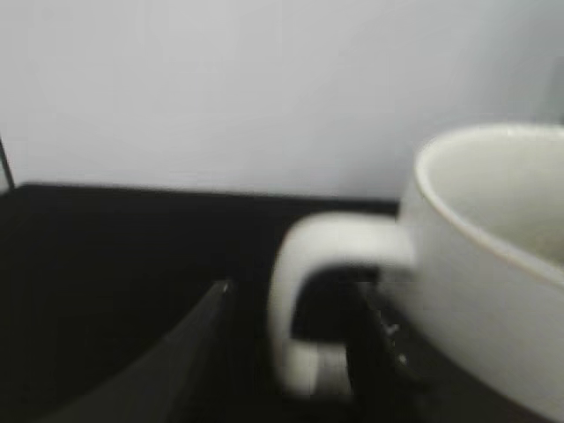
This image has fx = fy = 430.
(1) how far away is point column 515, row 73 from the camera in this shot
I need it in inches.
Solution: ~8.6 in.
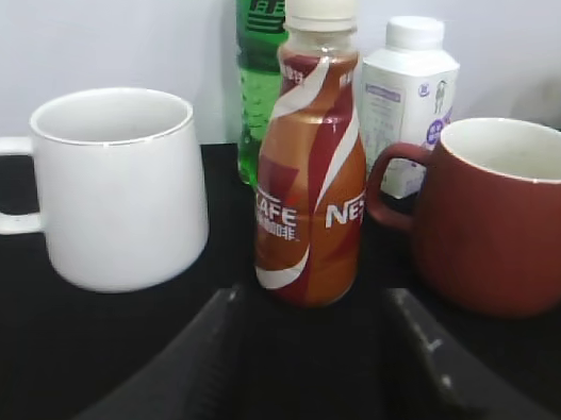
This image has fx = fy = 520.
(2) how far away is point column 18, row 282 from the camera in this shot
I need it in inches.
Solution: ~11.4 in.
